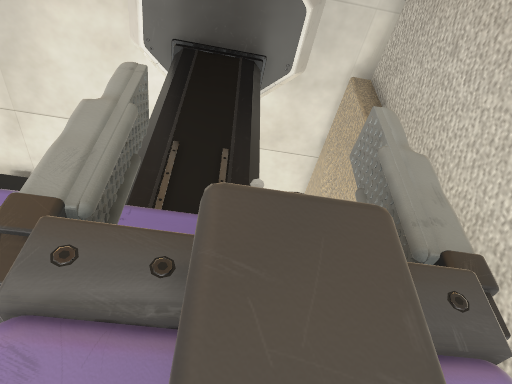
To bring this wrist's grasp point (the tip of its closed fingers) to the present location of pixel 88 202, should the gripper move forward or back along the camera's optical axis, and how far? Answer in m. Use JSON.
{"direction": "back", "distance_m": 0.065}

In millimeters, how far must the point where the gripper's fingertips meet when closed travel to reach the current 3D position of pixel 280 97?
1216

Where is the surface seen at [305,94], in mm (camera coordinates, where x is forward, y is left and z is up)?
(1317, -180, 354)

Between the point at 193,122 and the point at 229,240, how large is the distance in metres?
0.69

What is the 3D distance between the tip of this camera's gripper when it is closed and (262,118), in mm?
1262

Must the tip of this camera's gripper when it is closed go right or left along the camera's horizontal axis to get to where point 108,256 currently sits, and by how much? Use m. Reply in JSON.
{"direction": "left", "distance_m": 0.029}

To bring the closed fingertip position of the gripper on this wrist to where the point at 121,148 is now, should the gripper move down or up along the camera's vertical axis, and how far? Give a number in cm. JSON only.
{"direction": "down", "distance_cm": 2.0}

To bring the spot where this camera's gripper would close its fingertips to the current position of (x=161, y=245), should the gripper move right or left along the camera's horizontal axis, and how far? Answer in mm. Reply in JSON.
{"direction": "left", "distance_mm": 20}

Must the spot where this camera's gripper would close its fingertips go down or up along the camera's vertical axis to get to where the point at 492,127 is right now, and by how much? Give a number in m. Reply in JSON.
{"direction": "up", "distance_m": 0.080}

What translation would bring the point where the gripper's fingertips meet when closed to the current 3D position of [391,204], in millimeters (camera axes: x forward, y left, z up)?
(-32, -45, -37)

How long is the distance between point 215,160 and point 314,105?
31.64 inches

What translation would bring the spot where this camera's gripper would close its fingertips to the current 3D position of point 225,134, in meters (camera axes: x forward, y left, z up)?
(0.551, 0.060, 0.079)

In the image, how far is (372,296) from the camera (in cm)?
4.7

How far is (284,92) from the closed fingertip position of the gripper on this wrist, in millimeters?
1207

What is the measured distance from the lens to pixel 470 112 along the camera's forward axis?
0.70m

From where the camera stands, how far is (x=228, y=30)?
0.92 m

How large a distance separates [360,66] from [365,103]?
0.729 ft

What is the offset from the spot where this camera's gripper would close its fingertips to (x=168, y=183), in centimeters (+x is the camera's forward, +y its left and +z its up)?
(42.9, 14.2, -1.9)

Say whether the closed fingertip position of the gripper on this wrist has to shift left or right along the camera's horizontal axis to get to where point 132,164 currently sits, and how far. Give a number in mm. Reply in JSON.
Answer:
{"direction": "left", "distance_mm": 46}

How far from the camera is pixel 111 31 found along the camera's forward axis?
1168 millimetres
